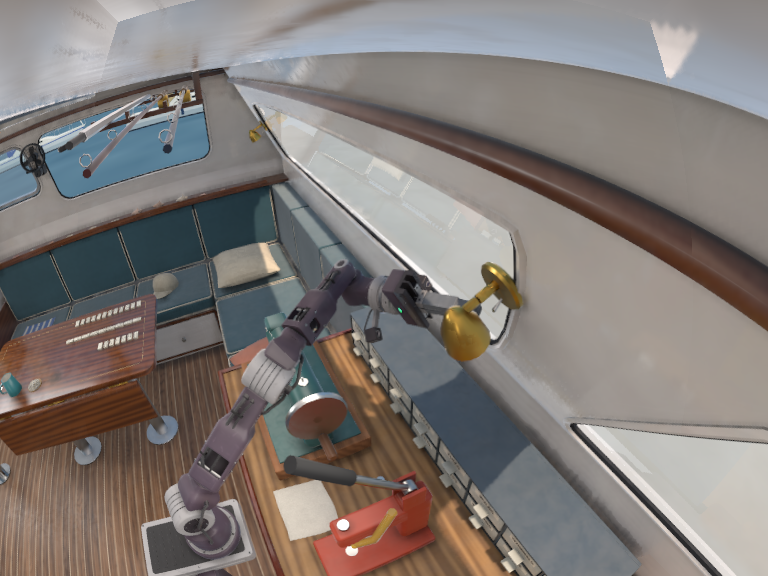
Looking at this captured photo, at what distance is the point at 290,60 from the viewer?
68.7 centimetres

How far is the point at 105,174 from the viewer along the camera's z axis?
13.328 metres

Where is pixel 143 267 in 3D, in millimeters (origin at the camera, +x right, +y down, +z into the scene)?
(-1767, -151, 2518)

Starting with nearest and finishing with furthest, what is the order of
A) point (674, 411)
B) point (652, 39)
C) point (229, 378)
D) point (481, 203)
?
point (652, 39) → point (674, 411) → point (481, 203) → point (229, 378)

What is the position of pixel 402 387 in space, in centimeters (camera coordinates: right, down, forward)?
(4.9, 26.4, 102.0)

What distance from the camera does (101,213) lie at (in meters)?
2.278

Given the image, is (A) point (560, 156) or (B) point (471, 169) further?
(B) point (471, 169)

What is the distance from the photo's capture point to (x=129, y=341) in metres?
1.580

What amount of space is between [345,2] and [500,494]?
88.2 centimetres

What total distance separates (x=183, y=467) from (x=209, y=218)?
1.684 m

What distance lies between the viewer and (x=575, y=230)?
0.304 metres

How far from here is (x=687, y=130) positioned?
0.144 meters

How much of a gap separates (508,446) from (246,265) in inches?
80.27

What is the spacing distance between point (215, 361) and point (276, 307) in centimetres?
71.4

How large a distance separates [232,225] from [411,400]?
221.5 cm

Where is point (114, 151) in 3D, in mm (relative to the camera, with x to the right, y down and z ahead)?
(-15248, -7723, 17702)

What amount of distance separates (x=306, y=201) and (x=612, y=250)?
228.0 centimetres

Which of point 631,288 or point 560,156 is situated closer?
point 560,156

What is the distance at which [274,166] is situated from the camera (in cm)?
275.7

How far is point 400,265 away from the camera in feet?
4.405

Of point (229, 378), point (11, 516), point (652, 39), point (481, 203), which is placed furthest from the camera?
point (11, 516)

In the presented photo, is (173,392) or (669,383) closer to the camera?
(669,383)

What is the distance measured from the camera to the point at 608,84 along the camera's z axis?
17.2 centimetres
